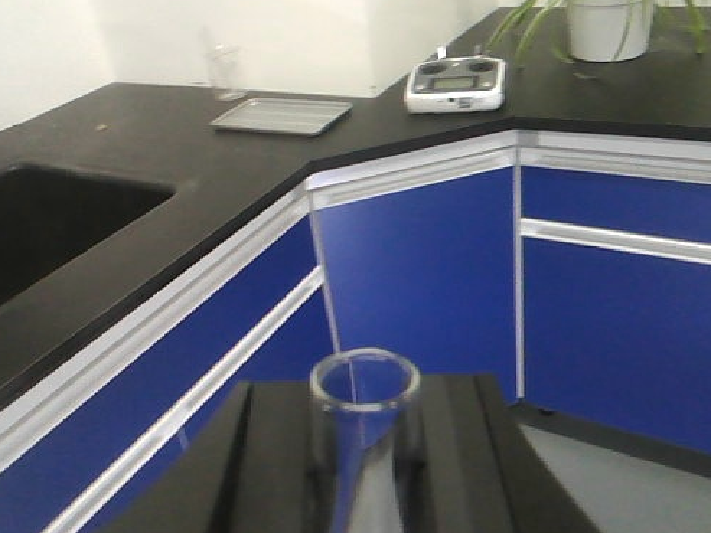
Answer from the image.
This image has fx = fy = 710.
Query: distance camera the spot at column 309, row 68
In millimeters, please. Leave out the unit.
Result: 1370
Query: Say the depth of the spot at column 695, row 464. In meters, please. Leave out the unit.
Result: 1.424
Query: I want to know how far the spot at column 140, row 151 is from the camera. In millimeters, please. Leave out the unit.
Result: 1238
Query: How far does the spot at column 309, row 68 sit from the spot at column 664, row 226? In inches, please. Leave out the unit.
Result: 27.8
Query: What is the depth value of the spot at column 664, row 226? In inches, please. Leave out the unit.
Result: 46.3
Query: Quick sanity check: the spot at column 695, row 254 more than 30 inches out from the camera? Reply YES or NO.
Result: YES
